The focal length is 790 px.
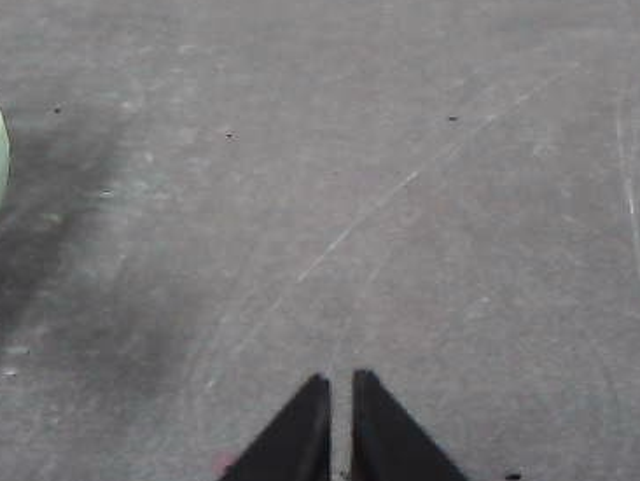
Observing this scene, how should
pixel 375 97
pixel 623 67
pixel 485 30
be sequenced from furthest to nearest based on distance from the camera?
pixel 485 30 > pixel 623 67 > pixel 375 97

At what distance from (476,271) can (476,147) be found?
0.11 meters

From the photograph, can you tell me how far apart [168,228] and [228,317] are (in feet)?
0.22

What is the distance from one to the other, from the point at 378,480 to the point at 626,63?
0.48 m

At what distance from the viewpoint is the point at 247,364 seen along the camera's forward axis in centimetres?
28.8

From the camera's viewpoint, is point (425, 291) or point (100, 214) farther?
point (100, 214)

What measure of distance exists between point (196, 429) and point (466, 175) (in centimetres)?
19.6

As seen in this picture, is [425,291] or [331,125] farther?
[331,125]

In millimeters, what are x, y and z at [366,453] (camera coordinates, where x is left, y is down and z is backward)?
(-6, 26, -98)

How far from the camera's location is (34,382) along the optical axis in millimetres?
281

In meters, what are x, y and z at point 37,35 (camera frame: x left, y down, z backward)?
(0.190, -0.138, -0.534)

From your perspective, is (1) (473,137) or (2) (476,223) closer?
(2) (476,223)

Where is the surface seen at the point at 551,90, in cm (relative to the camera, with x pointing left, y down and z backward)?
(-14.1, -9.1, -47.3)

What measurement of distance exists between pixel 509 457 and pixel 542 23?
1.288ft

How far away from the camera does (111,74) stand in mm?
488

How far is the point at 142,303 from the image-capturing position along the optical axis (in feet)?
1.03

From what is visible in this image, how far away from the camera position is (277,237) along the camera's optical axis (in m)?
0.35

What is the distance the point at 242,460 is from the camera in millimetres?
94

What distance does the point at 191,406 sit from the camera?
0.27 m

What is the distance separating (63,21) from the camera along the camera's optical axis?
555 mm

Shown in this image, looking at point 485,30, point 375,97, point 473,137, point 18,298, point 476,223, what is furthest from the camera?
point 485,30

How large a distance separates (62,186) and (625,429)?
271 mm

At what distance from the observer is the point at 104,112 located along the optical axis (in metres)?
0.45
